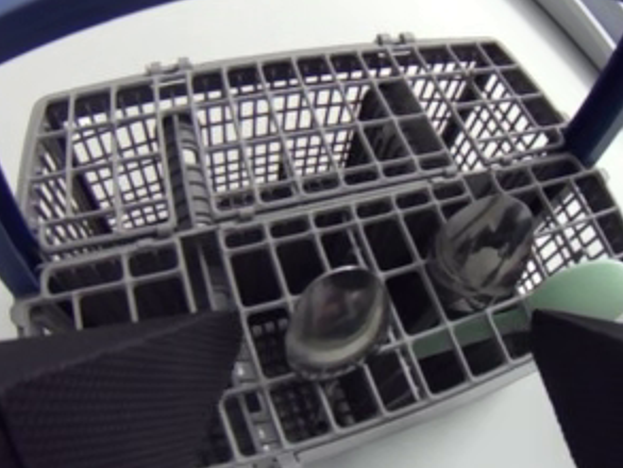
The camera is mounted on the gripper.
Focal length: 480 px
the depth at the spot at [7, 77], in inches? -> Approx. 12.7 inches
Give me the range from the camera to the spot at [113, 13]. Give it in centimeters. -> Approx. 6.6 centimeters
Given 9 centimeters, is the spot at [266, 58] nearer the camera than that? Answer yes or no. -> No
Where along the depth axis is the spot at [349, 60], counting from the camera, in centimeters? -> Approx. 19.5 centimeters
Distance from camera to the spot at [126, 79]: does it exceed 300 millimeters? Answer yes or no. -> No
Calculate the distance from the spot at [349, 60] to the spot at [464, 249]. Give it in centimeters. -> Approx. 10.2 centimeters
